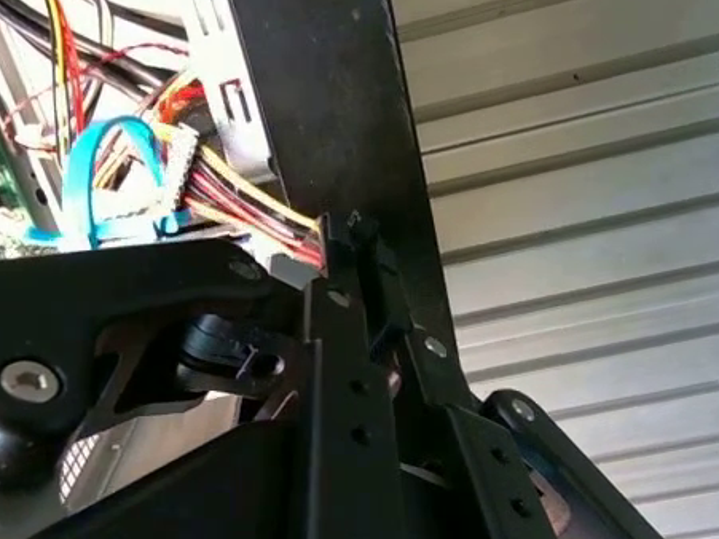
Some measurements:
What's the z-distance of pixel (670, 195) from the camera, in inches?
13.8 inches
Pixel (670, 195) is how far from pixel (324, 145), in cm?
26.0 centimeters
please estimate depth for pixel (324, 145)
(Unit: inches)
6.2 inches
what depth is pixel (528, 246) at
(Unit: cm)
35.8 centimeters
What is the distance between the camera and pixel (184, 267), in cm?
10.4 centimeters
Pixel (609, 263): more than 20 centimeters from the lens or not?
yes
